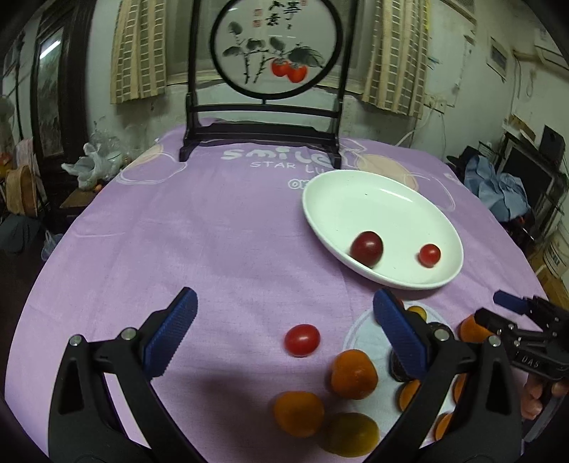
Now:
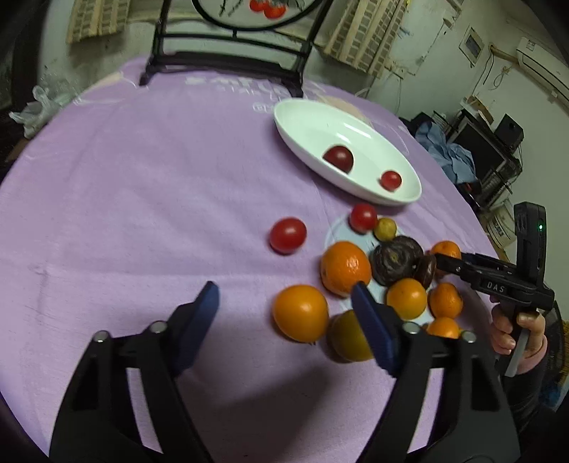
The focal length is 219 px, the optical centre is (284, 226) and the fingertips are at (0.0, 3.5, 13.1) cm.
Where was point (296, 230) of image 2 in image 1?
[310, 337]
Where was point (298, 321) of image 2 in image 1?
[291, 422]
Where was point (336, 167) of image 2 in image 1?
[361, 263]
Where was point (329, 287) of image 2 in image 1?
[335, 390]
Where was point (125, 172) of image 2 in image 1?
[159, 266]
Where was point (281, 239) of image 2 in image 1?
[294, 345]
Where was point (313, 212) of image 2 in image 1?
[337, 309]
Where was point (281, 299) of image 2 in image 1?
[279, 403]
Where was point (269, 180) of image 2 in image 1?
[295, 275]
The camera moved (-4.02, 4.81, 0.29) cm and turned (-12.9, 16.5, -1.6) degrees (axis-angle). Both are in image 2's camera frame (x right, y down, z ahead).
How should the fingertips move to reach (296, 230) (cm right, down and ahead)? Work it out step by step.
Match in image 1: (310, 337)
Lens distortion: large, but it has little effect on this depth
Without the rotation = (310, 337) rotated by (12.9, -16.5, 1.6) degrees = (244, 281)
Shift in x = 244 − 296 = -52 px
Pixels from centre = 244 − 284 = -40 px
Depth = (focal length × move right − pixels from centre × move ahead) / shift = (219 × (-4.02) − (-40) × 0.29) / (-52) = (-880.38 − (-11.6)) / (-52) = -868.78 / (-52) = 16.7 cm
Right of the camera = (x − centre x) × depth / focal length = (296 − 284) × 16.7 / 219 = 0.9 cm
Down from the camera = (y − centre y) × depth / focal length = (230 − 226) × 16.7 / 219 = 0.3 cm
Offset = (right, down, depth) − fingertips = (0.9, 0.3, 16.7) − (0.0, 3.5, 13.1) = (0.9, -3.2, 3.6) cm
Is that point where the fingertips would close? no
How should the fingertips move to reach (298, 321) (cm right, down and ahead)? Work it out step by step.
Match in image 1: (291, 422)
Lens distortion: large, but it has little effect on this depth
Without the rotation = (291, 422) rotated by (12.9, -16.5, 1.6) degrees = (226, 351)
Shift in x = 226 − 298 = -72 px
Pixels from centre = 226 − 284 = -58 px
Depth = (focal length × move right − pixels from centre × move ahead) / shift = (219 × (-4.02) − (-58) × 0.29) / (-72) = (-880.38 − (-16.82)) / (-72) = -863.56 / (-72) = 12.0 cm
Right of the camera ≈ 0.8 cm
Down from the camera ≈ 5.6 cm
Offset = (right, down, depth) − fingertips = (0.8, 5.6, 12.0) − (0.0, 3.5, 13.1) = (0.8, 2.1, -1.1) cm
Is that point where the fingertips would close? maybe
